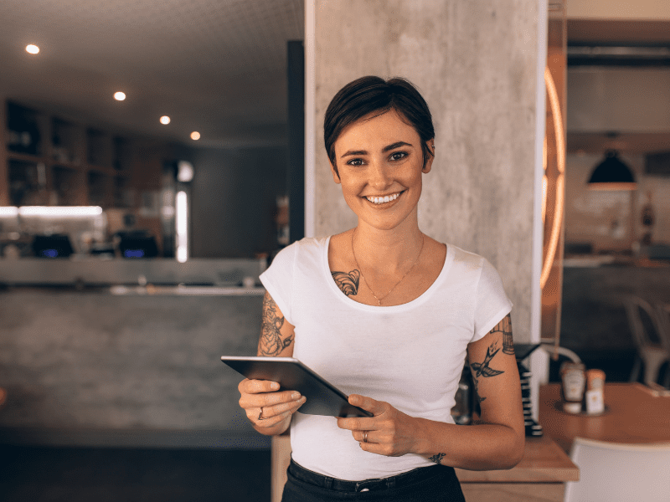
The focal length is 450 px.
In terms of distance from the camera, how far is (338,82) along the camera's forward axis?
5.55 ft

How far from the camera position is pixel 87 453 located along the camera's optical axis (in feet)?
10.9

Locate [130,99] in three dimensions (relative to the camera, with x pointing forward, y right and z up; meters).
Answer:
(4.45, -2.02, 1.49)

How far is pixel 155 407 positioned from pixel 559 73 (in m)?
3.33

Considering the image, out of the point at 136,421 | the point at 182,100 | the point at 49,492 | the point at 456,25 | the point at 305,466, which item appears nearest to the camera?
the point at 305,466

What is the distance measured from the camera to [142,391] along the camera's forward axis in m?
3.39

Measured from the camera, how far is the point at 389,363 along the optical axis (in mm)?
939

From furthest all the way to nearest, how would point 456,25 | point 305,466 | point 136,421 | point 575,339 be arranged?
point 575,339
point 136,421
point 456,25
point 305,466

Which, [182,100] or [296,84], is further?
[182,100]

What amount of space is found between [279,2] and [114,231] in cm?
305

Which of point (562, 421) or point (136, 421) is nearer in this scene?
point (562, 421)

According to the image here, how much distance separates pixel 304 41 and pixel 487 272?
4.23 feet

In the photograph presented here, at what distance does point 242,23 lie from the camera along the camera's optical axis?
3037 millimetres

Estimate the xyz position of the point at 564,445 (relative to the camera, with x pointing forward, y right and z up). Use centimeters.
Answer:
(164, 83, -71)

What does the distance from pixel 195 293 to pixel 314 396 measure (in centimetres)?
280

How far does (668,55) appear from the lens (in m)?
3.41

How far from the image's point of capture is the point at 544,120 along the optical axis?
1765mm

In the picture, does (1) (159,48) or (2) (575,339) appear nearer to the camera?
(1) (159,48)

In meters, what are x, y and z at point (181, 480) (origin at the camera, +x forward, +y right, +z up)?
(2.94, -1.00, -1.50)

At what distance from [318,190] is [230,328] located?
6.59 ft

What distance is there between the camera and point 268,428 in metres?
0.98

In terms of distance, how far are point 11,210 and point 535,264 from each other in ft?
16.0

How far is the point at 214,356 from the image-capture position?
11.2ft
